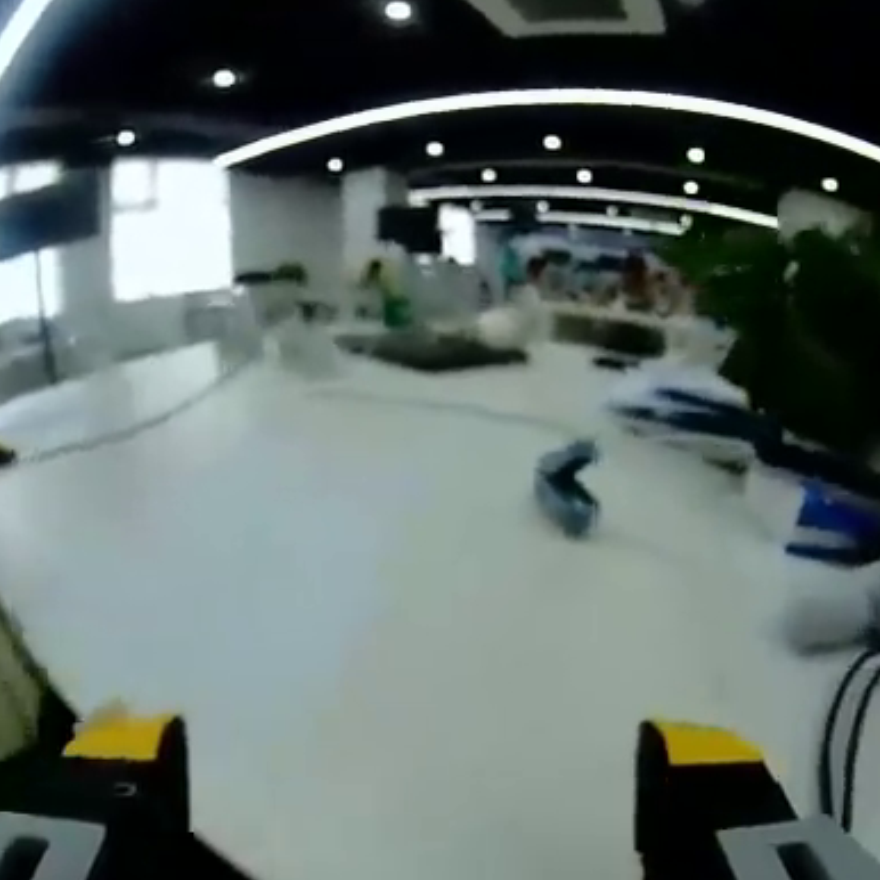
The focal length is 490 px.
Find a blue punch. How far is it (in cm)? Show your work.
Location: (566, 500)
Opposite edges: (566, 447), (566, 532)
Size in the image = 532 - 447 = 85 px
Real size: about 5.6 cm
Distance from the camera = focal length * real size / size in the image = 490 * 5.6 / 85 = 32.3 cm
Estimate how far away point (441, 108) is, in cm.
319.8
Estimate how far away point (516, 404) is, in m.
0.584
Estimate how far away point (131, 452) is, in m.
0.450
